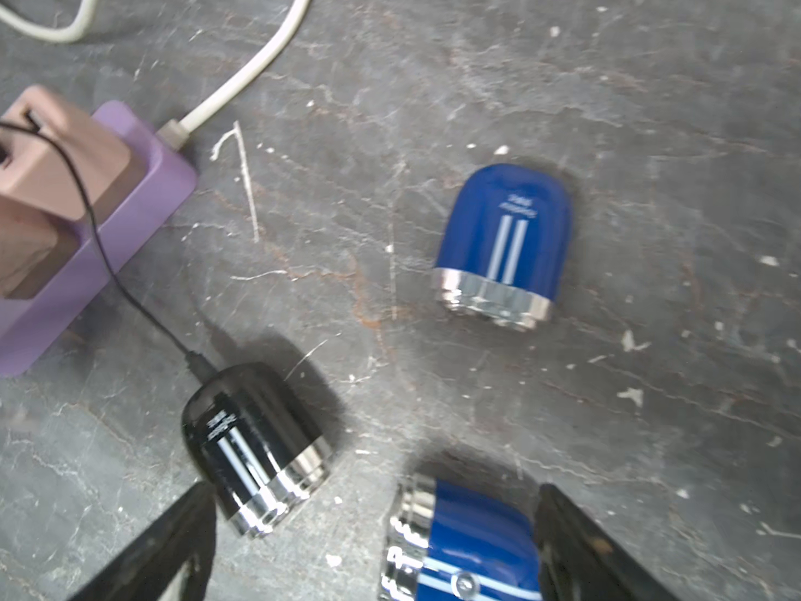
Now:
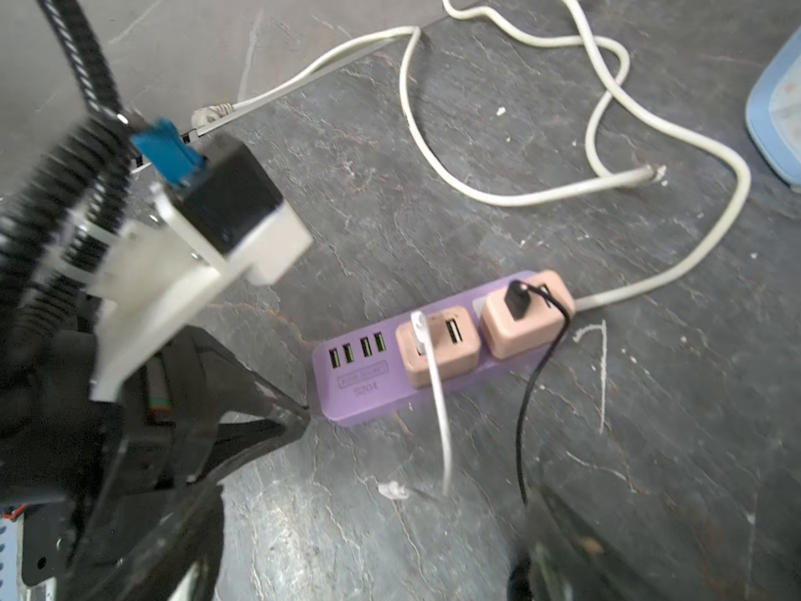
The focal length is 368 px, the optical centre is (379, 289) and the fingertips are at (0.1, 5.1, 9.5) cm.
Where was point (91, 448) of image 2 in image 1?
out of view
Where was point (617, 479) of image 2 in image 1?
[279, 276]
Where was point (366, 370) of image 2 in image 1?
out of view
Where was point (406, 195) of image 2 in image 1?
out of view
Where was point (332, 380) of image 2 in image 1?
out of view
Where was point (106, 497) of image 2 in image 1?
out of view
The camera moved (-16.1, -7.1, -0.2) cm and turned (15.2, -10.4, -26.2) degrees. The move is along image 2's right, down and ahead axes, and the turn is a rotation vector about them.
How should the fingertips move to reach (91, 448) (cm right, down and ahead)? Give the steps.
In image 1: out of view, so can't triangulate
Depth by eye ≈ 12.7 cm
Right of the camera ≈ -9.9 cm
Down from the camera ≈ 5.1 cm
Offset = (right, down, depth) - fingertips = (-9.9, 5.1, 12.7) - (0.1, 5.1, 9.5) = (-10.0, 0.0, 3.2) cm
If I closed now, would that point be between the fingertips? no
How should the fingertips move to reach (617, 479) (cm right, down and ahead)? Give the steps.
In image 1: (279, 276)
Lens distortion: small
Corrected for the turn = (279, 276) rotated by (-15.2, 10.4, 26.2) degrees = (339, 343)
Shift in x = 339 - 617 = -278 px
Pixels from centre = 339 - 379 = -40 px
Depth = (focal length × move right - pixels from centre × move ahead) / shift = (368 × (-16.1) - (-40) × (-0.2)) / (-278) = (-5924.8 - 8) / (-278) = -5932.8 / (-278) = 21.3 cm
Right of the camera ≈ 13.9 cm
Down from the camera ≈ 10.3 cm
Offset = (right, down, depth) - fingertips = (13.9, 10.3, 21.3) - (0.1, 5.1, 9.5) = (13.8, 5.2, 11.8) cm
If I closed now, would that point be between the fingertips? no
